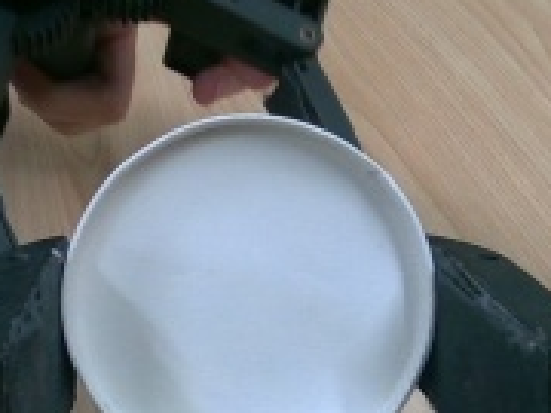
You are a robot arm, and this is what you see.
Compute the norm of the vector from point (194, 209) to the cup at (243, 295). Measure in mm. Answer in JSON.
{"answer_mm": 14}
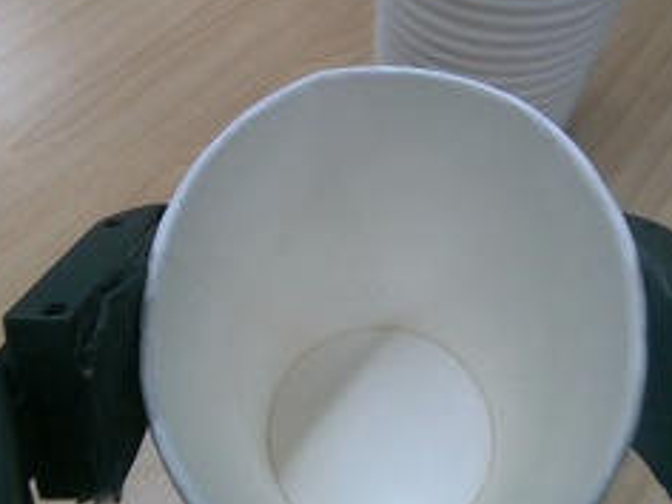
Compute the norm of the vector from the single white paper cup at (394, 328) to point (627, 328). Measure in mm. Answer in JSON.
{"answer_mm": 74}
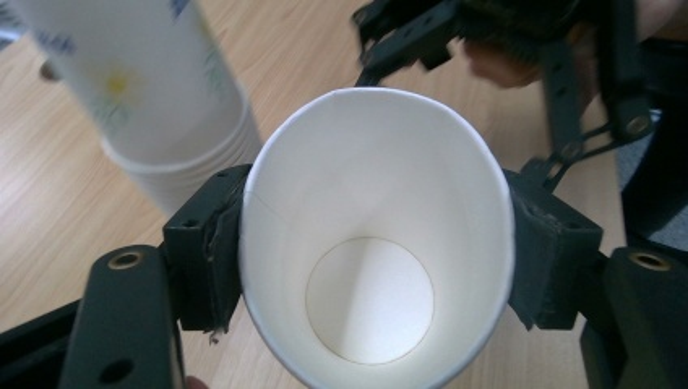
Compute the norm of the vector from the paper cup at (377, 235) to point (385, 263). Measure in mm. Answer in JSON.
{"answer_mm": 12}
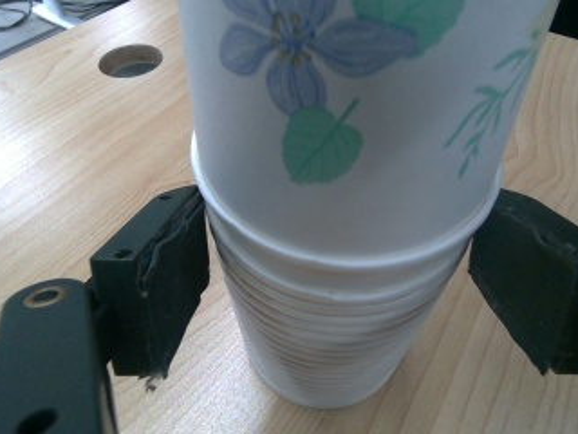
Compute the norm of the vector from the top cup at (358, 109) to point (38, 386). Measure in mm. Answer in JSON.
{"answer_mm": 54}
